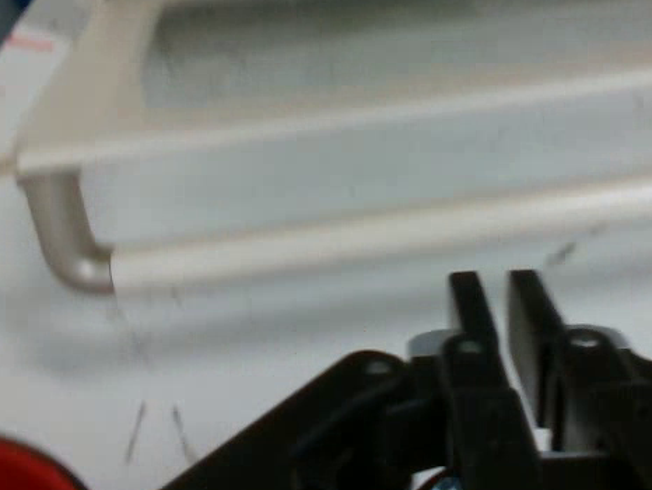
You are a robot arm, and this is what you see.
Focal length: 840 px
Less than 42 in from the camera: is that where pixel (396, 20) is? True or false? True.
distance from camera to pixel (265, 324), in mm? 387 mm.
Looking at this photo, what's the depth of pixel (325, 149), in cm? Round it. 45 cm.
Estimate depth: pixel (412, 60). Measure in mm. 497 mm.
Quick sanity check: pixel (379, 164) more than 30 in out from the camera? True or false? False.
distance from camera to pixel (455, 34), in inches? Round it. 20 in.
